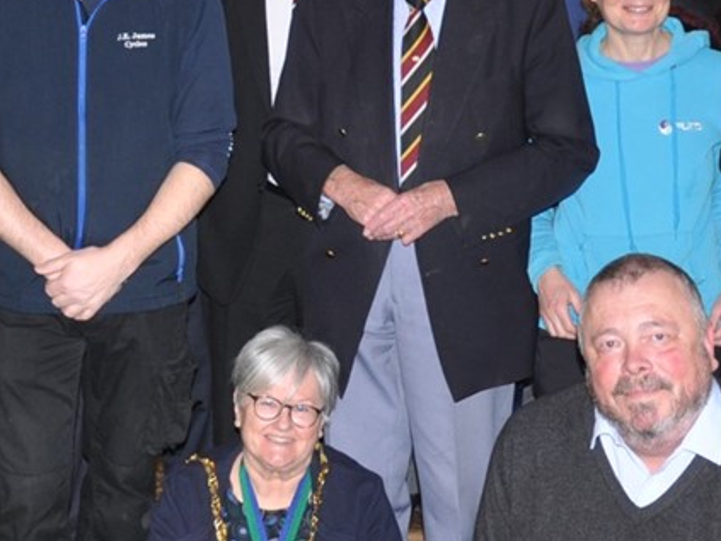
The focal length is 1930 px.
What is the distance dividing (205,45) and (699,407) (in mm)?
1293

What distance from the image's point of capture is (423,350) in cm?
394

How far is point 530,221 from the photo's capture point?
4061 mm

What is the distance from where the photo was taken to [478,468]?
4025 mm

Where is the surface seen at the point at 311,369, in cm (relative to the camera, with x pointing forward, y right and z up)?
(335, -9, -17)

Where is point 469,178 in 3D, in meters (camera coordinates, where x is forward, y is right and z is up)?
(3.83, 0.21, 0.18)

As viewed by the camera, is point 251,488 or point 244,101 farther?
point 244,101

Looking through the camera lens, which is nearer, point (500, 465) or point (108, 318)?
point (500, 465)

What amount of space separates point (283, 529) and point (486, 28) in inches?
44.0

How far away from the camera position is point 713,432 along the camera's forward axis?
10.2ft

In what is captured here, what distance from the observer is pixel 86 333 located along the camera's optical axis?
12.7ft

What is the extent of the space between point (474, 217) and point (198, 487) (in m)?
0.81

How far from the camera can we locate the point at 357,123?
3903mm

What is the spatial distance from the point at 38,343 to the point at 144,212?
353mm

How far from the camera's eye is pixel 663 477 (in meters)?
3.11

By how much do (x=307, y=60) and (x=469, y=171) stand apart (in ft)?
1.32

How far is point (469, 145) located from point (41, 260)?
2.91 ft

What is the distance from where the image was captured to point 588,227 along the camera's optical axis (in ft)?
13.2

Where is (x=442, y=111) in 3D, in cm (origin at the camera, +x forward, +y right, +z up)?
(391, 16, 32)

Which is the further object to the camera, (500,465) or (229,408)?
(229,408)

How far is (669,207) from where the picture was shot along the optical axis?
157 inches
